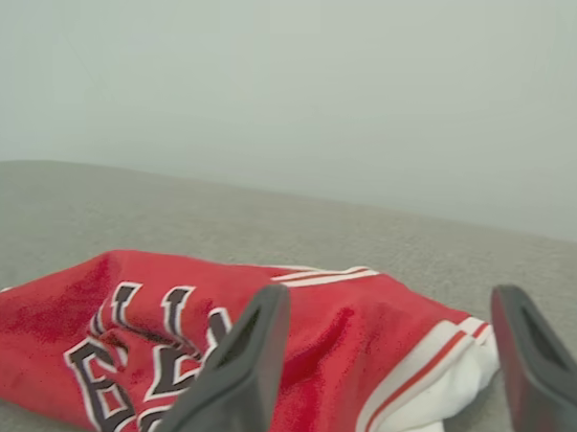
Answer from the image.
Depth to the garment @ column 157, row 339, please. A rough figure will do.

23 centimeters

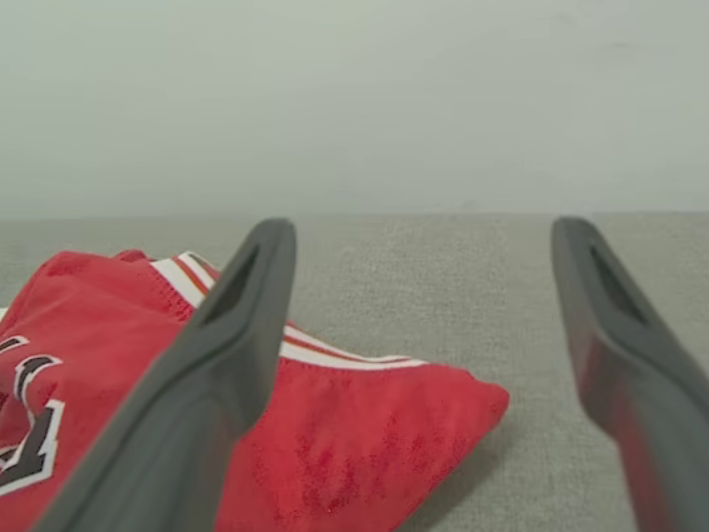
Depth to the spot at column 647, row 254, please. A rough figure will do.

37 centimeters

